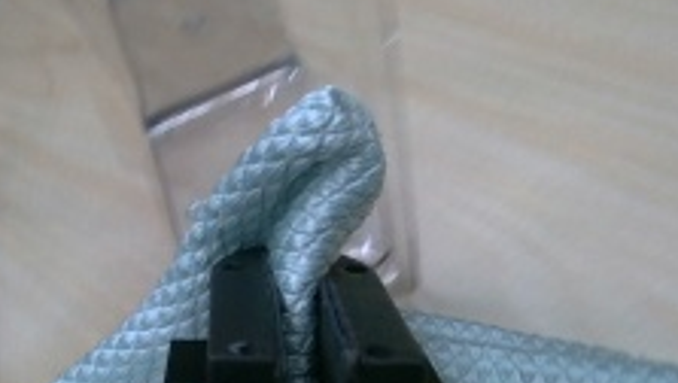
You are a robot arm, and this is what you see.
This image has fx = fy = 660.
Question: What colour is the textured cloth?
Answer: Pale blue-grey

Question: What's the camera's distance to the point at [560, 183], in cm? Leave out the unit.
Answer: 15.8

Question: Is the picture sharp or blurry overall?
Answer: Somewhat blurry

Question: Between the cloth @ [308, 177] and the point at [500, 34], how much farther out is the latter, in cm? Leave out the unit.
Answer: 9.1

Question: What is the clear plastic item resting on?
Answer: The clear plastic item is on a light wood-look surface.

